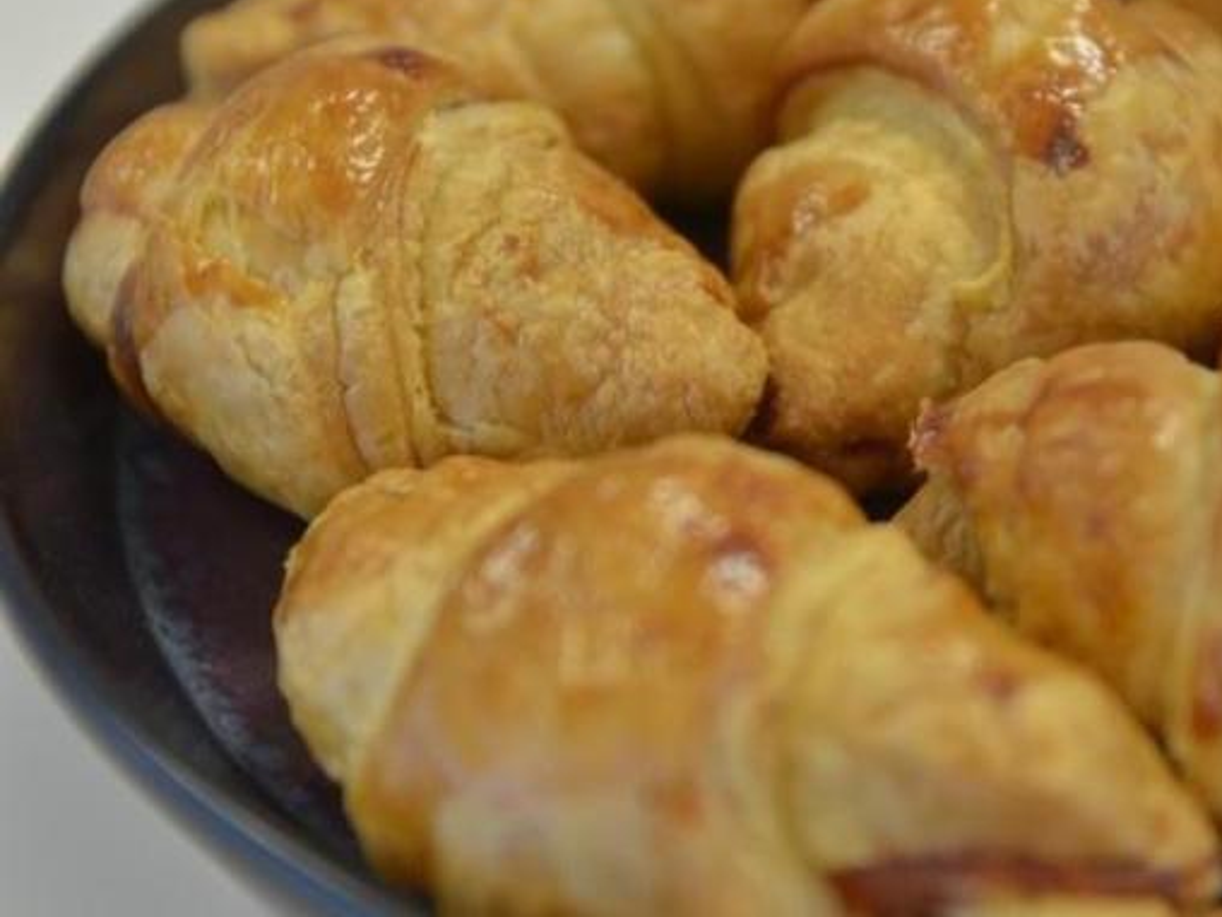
Estimate the distance between the camera and the croissant at column 393, row 280. Tell me briefly. It's 44.7 cm away.
From the camera, how far is the point at column 208, row 547? Tell me briefly. I'd estimate 46.6 cm.
Is it the point at column 256, row 193 or the point at column 763, row 593 that's closer to the camera? Tell me briefly. The point at column 763, row 593 is the nearer one.
Distance between the croissant at column 393, row 280 and the point at column 208, row 547 please
Tell me briefly. It comes to 4.8 cm.
From this vantage point, how far off is the point at column 939, row 128? Tell me briefly. Roughly 46.6 cm from the viewpoint.
